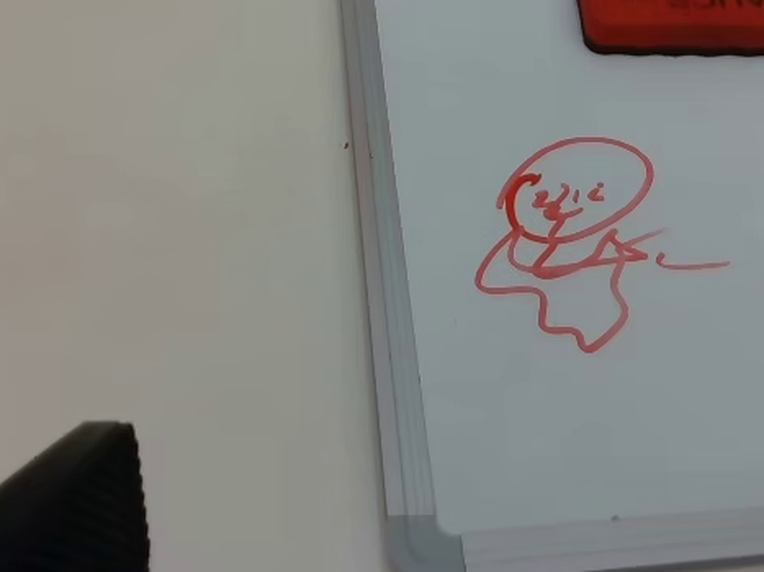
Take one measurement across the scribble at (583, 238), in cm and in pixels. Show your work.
True span ≈ 6.6 cm
Opposite edges: (497, 204), (644, 262)
Apparent span = √((644 − 497)² + (262 − 204)²) = 158 px
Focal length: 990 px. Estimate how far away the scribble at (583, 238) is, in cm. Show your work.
Distance = focal length × true span / apparent span = 990 × 6.6 / 158 = 41.4 cm
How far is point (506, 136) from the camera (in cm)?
45.2
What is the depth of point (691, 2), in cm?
49.4
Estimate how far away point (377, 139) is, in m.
0.444
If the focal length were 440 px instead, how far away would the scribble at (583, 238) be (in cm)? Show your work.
Distance = focal length × true span / apparent span = 440 × 6.6 / 158 = 18.4 cm
